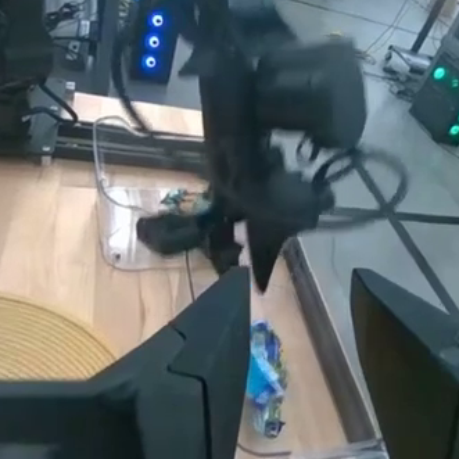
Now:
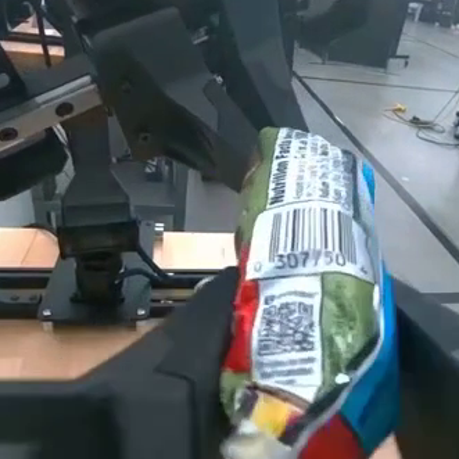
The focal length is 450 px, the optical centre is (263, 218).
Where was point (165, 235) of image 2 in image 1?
[76, 94]
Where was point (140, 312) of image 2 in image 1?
[45, 149]
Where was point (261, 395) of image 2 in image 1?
moved
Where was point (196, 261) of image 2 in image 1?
[104, 119]
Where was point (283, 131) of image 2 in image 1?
moved
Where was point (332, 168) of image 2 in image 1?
moved
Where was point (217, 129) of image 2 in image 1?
moved
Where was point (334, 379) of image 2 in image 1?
moved
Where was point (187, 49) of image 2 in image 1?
out of view
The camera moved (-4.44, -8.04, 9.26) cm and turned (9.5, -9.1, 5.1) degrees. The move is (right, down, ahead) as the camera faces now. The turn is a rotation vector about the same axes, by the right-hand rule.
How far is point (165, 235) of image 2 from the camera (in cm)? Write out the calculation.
In image 1: (76, 94)
Lens distortion: small
Corrected for the turn = (76, 94) rotated by (-9.5, 9.1, -5.1) degrees = (153, 188)
Parallax in y = 188 - 235 = -47 px
Pixels from centre = 188 - 218 = -30 px
Depth = (focal length · move down - pixels from centre · move ahead) / parallax = (450 · (-8.04) - (-30) · 9.26) / (-47) = (-3618 - (-277.8)) / (-47) = -3340.2 / (-47) = 71.1 cm
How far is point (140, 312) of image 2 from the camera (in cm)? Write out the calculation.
In image 1: (45, 149)
Lens distortion: small
Corrected for the turn = (45, 149) rotated by (-9.5, 9.1, -5.1) degrees = (127, 241)
Parallax in y = 241 - 312 = -71 px
Pixels from centre = 241 - 218 = 23 px
Depth = (focal length · move down - pixels from centre · move ahead) / parallax = (450 · (-8.04) - 23 · 9.26) / (-71) = (-3618 - 212.98) / (-71) = -3830.98 / (-71) = 54.0 cm
